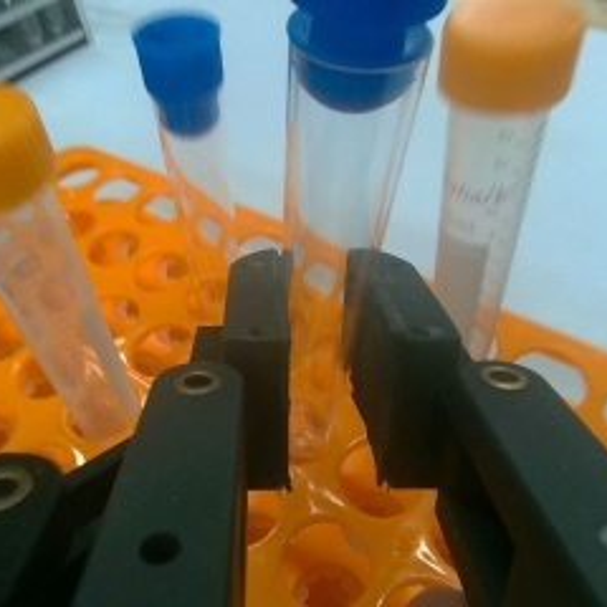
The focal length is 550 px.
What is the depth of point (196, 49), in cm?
9.8
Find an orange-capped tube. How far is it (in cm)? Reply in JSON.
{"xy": [512, 39], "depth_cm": 7.9}
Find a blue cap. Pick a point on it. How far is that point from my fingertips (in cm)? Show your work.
Where the fingertips would meet: pixel (320, 345), depth ~ 11.2 cm
Blue cap: pixel (175, 36), depth ~ 10.0 cm
Forward = object depth - fingertip depth = 10.0 - 11.2 = -1.2 cm
Right of the fingertips ~ -2.7 cm
Down from the fingertips ~ -5.7 cm
Distance = sqrt(forward**2 + right**2 + down**2) = sqrt((-1.2)**2 + (-2.7)**2 + (-5.7)**2) = 6.4 cm
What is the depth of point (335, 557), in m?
0.115
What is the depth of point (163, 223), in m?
0.189
